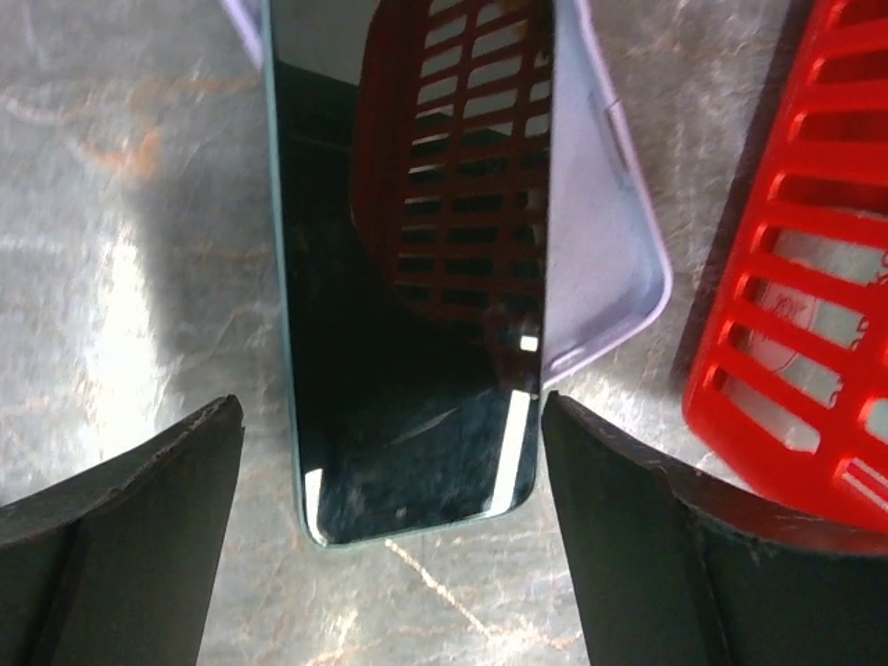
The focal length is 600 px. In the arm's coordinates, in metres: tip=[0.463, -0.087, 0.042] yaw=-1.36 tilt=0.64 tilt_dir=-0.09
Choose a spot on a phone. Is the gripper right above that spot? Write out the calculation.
Phone: at (410, 79)
Going straight down, the gripper lands at: (387, 398)
Offset right in the image ~ 0.005 m
Offset up in the image ~ 0.078 m
Image right, in the arm's axes = (cos(yaw), sin(yaw)) = (cos(-1.36), sin(-1.36)) = (0.209, -0.978)
Image up, in the arm's axes = (-sin(yaw), cos(yaw)) = (0.978, 0.209)
Move = offset right * image right + offset up * image up = 0.005 * (0.209, -0.978) + 0.078 * (0.978, 0.209) = (0.077, 0.011) m
New position = tip + move = (0.463, -0.087) + (0.077, 0.011) = (0.540, -0.076) m
Length of the move = sqrt(0.077**2 + 0.011**2) = 0.078 m
Lined up (within 0.02 m)? 0.078 >= 0.02, so no
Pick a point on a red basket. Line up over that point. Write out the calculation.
Red basket: at (450, 172)
Going straight down, the gripper lands at: (387, 398)
Offset right in the image ~ 0.016 m
Offset up in the image ~ 0.057 m
Image right, in the arm's axes = (cos(yaw), sin(yaw)) = (cos(-1.36), sin(-1.36)) = (0.209, -0.978)
Image up, in the arm's axes = (-sin(yaw), cos(yaw)) = (0.978, 0.209)
Move = offset right * image right + offset up * image up = 0.016 * (0.209, -0.978) + 0.057 * (0.978, 0.209) = (0.059, -0.004) m
New position = tip + move = (0.463, -0.087) + (0.059, -0.004) = (0.522, -0.091) m
Length of the move = sqrt(0.059**2 + (-0.004)**2) = 0.059 m
Lined up before the move (within 0.02 m)? 0.059 >= 0.02, so no
